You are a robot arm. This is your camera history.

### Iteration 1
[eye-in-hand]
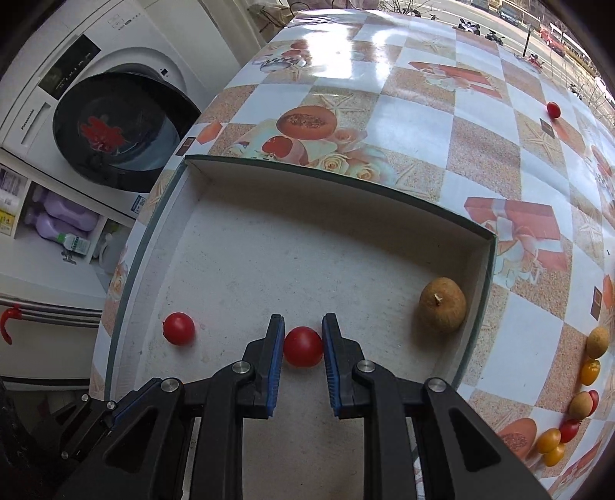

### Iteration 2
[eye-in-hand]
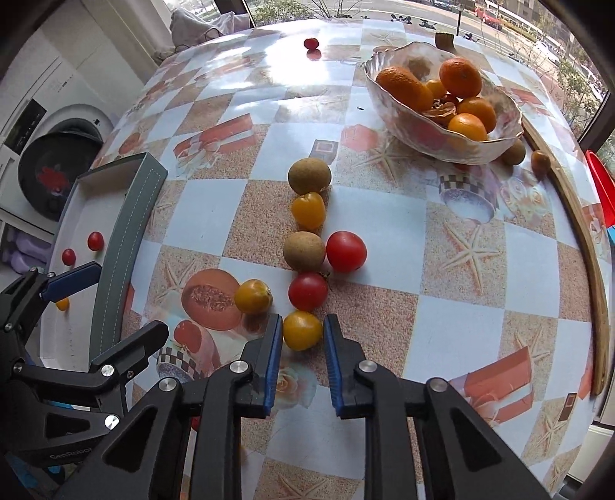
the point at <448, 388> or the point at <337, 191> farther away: The point at <337, 191>
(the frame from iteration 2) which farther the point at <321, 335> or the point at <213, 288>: The point at <213, 288>
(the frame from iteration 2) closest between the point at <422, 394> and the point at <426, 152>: The point at <422, 394>
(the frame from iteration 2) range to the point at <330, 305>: 5.4 inches
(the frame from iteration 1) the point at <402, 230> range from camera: 5.1 inches
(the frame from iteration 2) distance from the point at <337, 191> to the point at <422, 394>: 5.2 inches
